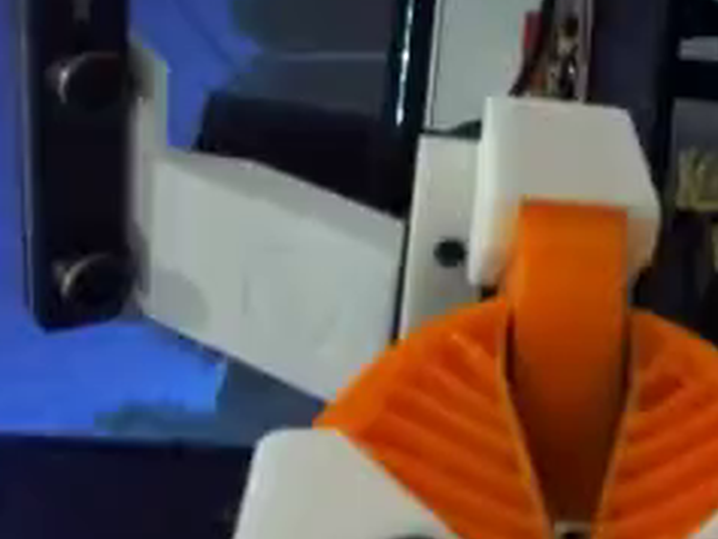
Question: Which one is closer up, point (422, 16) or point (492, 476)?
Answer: Point (492, 476).

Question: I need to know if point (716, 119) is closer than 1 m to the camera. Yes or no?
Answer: No.

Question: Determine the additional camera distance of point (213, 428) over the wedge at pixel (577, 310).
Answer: 2.16 m.

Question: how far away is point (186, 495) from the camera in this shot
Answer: 1.90 m.

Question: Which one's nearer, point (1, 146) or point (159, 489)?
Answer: Point (159, 489).

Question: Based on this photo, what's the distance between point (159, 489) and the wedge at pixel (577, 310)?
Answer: 1.81 m.

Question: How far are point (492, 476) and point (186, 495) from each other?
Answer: 1.80 m.

